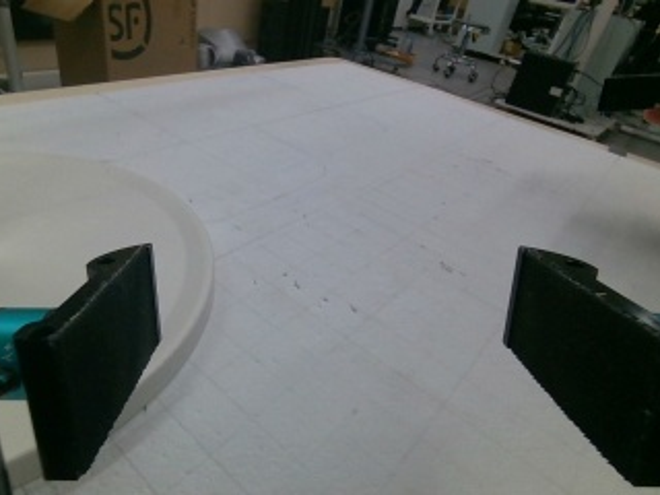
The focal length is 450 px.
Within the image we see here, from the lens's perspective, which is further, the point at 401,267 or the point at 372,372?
the point at 401,267

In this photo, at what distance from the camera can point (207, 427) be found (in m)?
0.151

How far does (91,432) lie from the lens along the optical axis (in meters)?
0.068

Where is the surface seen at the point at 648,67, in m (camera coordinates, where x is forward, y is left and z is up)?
(3.415, -2.274, 1.296)

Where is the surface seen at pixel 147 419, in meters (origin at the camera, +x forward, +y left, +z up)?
(0.148, 0.063, -0.059)

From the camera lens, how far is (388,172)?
14.38 inches

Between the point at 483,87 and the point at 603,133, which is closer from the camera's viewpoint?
the point at 603,133

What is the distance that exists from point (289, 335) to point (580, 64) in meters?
3.748

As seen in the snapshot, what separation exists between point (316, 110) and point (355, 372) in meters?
0.335

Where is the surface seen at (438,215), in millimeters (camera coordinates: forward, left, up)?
(318, -74, 22)

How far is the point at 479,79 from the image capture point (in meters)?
3.986

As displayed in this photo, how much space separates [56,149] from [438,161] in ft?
0.994

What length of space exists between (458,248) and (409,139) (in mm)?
186

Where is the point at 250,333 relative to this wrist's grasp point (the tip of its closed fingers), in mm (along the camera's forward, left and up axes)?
(78, 34, -30)

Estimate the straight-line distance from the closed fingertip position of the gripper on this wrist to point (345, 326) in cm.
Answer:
9.8

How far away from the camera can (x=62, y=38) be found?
5.305 feet

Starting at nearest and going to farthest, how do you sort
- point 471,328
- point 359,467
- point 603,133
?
point 359,467, point 471,328, point 603,133

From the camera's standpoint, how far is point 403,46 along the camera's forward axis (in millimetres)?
4444

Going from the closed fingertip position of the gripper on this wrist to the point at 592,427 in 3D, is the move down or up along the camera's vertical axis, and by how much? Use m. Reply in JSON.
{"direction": "down", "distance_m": 0.023}

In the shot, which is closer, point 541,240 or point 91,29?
point 541,240

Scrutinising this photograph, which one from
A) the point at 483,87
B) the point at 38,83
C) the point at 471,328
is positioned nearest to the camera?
the point at 471,328

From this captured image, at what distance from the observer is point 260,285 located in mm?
218

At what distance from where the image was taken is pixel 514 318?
4.08 inches

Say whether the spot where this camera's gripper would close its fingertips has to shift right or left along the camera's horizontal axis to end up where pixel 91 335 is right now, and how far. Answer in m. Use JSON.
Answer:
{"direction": "left", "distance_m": 0.038}

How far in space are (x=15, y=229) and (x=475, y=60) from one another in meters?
5.117

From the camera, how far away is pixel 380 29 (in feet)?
13.771

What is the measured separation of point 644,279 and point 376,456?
0.241 m
